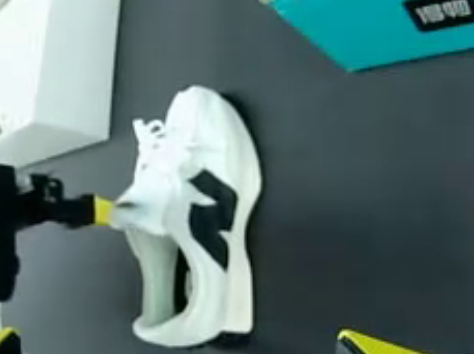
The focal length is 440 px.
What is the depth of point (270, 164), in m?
0.47
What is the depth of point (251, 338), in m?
0.45
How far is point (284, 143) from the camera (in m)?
0.46
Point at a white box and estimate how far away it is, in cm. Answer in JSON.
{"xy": [38, 104], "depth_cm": 60.3}
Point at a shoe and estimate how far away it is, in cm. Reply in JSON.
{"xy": [185, 208], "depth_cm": 43.2}
